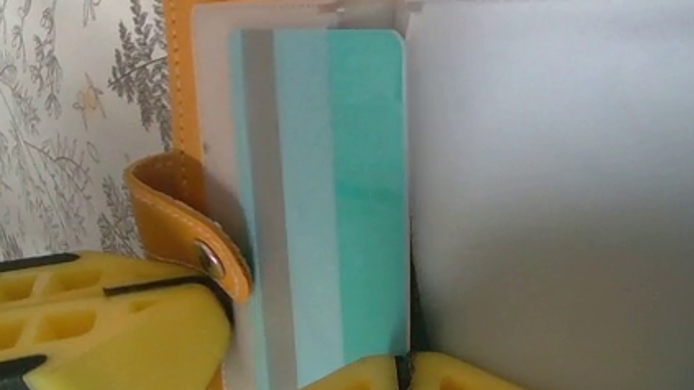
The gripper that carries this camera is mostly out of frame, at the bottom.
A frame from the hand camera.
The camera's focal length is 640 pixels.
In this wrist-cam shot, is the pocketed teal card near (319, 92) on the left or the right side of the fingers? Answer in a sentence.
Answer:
Horizontally, the pocketed teal card near (319, 92) is offset from the gripper to the left.
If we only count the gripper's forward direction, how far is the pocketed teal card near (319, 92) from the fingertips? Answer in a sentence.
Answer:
In the pointing direction, the distance still to close between the jaws and the pocketed teal card near (319, 92) is 23 mm.
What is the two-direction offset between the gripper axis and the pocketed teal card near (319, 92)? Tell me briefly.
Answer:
You'd move 13 mm to the left and 37 mm up.
